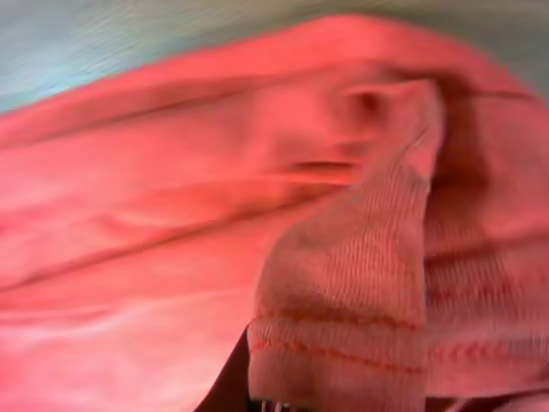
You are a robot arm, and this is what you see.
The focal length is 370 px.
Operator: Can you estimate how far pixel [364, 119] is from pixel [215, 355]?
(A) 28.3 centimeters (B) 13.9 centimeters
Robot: (B)
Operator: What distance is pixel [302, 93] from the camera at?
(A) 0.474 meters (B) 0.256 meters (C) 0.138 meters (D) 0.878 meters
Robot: (C)
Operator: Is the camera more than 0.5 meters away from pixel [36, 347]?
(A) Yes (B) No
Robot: (B)
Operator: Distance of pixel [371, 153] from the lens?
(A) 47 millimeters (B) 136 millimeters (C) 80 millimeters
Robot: (B)
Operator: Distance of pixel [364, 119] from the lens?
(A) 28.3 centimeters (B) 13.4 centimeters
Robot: (B)
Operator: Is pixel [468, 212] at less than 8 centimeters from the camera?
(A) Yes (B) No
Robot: (B)
